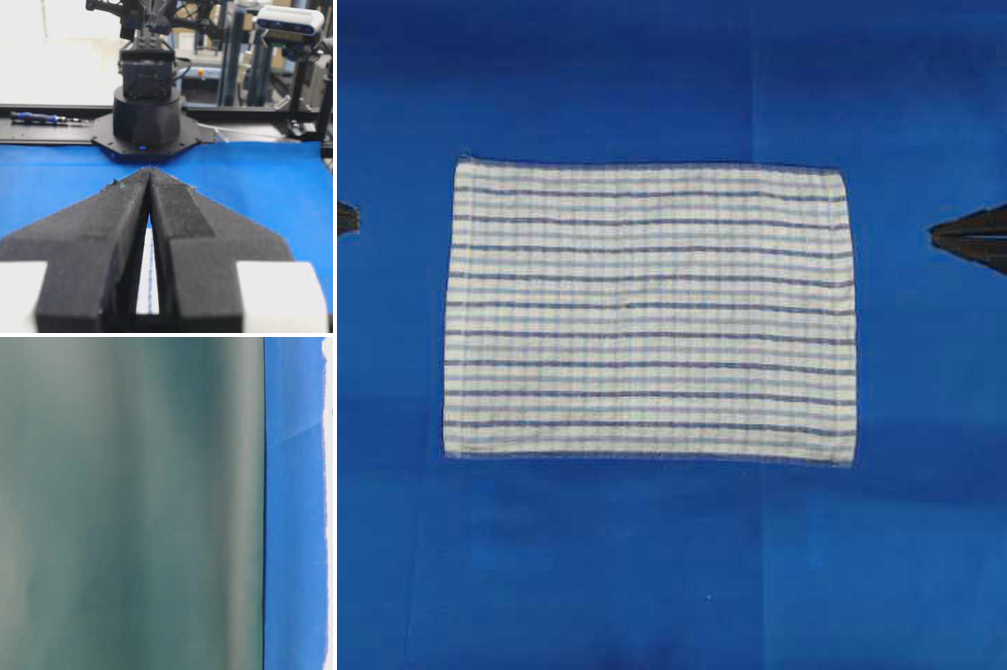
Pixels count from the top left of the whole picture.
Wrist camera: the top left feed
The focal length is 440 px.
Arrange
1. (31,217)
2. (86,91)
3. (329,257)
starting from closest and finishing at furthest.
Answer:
(329,257) → (31,217) → (86,91)

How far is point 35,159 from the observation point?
30.26 inches

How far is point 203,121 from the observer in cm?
94.5

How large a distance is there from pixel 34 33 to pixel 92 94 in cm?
106.1

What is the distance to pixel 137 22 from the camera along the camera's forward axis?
777mm

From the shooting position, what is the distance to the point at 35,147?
80.6 cm

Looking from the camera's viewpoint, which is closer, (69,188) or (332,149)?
(69,188)

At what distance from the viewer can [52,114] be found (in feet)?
3.002

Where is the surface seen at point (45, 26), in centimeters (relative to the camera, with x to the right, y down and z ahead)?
(-101.4, -118.0, 366.8)

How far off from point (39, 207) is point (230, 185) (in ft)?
1.983

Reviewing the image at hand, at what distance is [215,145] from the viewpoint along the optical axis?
0.818 metres

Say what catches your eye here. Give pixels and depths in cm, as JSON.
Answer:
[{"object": "blue-handled screwdriver", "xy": [42, 117], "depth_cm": 88.7}]

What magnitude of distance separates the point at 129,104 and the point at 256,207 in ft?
2.070

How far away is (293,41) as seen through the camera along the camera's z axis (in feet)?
2.406

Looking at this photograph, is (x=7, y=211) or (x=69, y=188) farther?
(x=69, y=188)

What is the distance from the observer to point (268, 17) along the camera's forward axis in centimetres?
72.4

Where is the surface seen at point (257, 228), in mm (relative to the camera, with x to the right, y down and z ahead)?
(14, 10, 71)

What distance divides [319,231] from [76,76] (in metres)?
3.388
